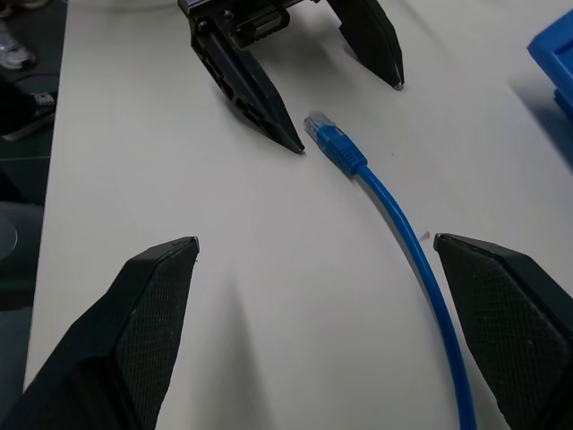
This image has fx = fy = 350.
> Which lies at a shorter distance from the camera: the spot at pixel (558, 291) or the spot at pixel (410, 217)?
The spot at pixel (558, 291).
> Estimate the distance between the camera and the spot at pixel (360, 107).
Approximately 19.7 cm.
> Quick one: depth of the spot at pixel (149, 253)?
Approximately 8.5 cm.
